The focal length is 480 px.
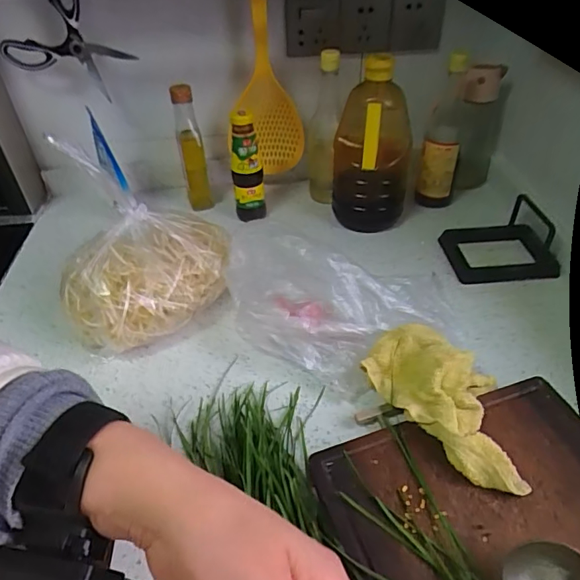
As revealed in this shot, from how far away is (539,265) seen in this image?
745 mm

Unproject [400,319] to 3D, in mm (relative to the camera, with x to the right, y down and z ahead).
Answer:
(135, 36, 585)

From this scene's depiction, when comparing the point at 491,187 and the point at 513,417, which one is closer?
the point at 513,417

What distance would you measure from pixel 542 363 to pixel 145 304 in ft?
1.63

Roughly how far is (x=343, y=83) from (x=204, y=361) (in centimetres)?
55.6

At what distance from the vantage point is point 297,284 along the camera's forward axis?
0.59 m

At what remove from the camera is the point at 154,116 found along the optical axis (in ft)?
2.67

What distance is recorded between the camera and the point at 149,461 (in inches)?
8.89

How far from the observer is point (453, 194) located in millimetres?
966

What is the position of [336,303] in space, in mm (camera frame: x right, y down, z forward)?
(54, 16, 561)

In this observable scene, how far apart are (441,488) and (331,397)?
0.524 ft

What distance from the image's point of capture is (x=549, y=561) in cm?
36.4

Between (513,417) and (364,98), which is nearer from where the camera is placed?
(513,417)

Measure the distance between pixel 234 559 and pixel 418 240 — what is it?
0.69 metres

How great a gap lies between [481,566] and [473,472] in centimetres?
7.8

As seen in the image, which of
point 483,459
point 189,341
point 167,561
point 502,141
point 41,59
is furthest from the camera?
point 502,141

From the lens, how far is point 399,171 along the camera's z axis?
0.79 meters

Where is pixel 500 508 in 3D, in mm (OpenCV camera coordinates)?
(192, 199, 432)

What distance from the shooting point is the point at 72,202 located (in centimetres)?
89.3

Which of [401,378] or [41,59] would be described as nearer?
[401,378]

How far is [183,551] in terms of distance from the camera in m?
0.20

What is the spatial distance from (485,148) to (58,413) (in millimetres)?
944

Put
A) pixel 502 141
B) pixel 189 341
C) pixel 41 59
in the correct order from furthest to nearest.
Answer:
1. pixel 502 141
2. pixel 41 59
3. pixel 189 341
